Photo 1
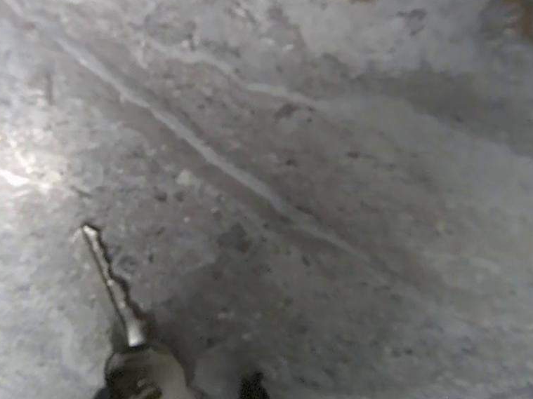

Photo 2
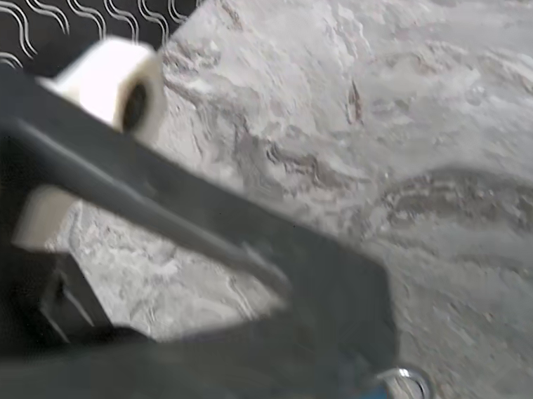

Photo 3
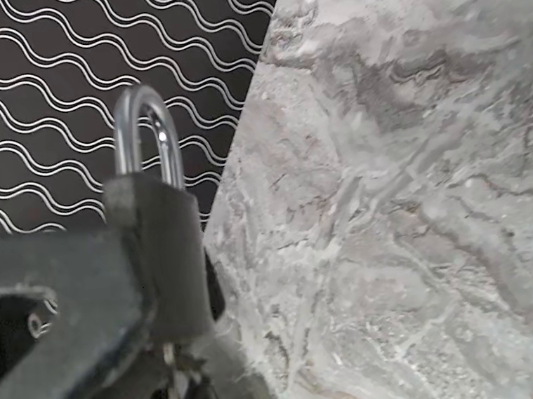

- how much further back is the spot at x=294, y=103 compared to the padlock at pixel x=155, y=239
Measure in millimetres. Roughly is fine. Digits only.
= 434
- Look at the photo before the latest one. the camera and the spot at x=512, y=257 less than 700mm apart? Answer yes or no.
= Yes.
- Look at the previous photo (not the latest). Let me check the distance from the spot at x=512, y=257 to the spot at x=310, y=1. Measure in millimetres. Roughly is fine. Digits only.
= 347
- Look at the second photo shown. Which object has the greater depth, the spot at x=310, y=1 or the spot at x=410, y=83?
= spot at x=310, y=1
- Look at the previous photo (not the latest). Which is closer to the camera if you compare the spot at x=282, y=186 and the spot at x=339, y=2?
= spot at x=282, y=186
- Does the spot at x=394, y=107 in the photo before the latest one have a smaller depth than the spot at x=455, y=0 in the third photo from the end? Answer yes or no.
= No.
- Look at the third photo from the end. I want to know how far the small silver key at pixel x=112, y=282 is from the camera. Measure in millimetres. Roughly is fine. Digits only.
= 86
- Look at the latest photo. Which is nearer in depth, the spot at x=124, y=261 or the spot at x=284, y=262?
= spot at x=124, y=261
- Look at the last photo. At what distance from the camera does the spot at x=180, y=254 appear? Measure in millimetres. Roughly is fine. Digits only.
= 89
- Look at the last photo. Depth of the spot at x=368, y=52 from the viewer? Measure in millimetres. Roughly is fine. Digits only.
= 436
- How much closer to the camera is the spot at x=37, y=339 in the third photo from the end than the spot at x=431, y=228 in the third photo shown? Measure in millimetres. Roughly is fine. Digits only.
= 256
